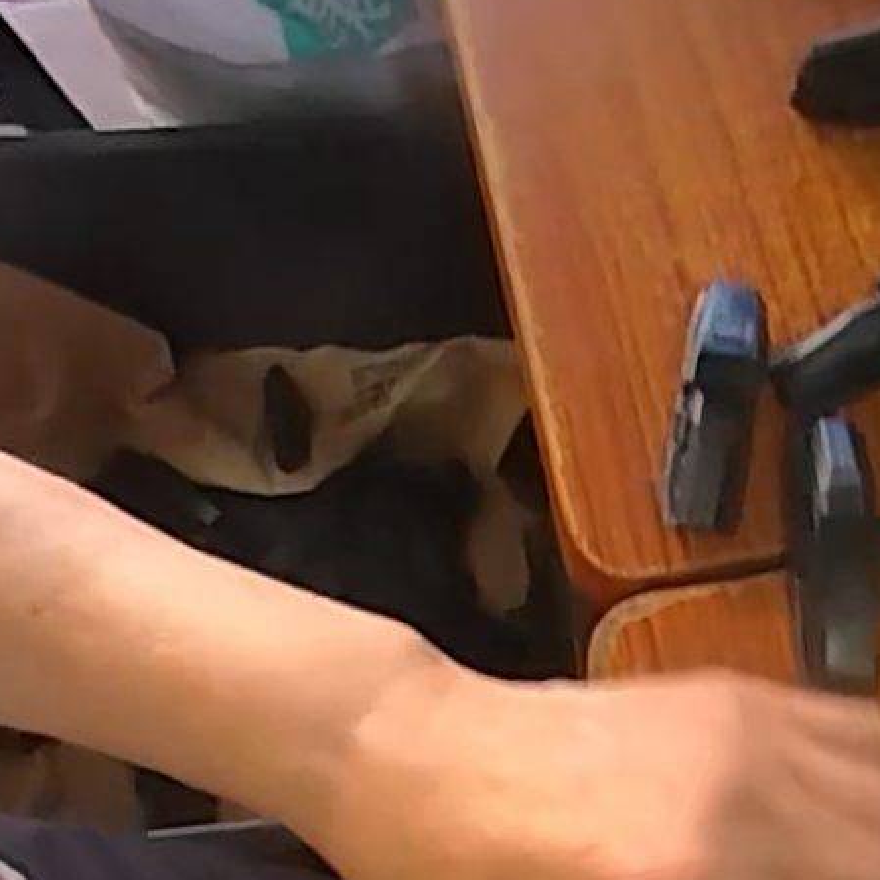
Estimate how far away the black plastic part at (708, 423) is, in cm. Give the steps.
Edges: (740, 283), (694, 536)
True size ≈ 6.9 cm
Size in pixels = sqrt((740 - 694)^2 + (536 - 283)^2) = 257 px
Focal length ≈ 1320 px
Depth = focal length * true size / size in pixels = 1320 * 6.9 / 257 = 35.4 cm
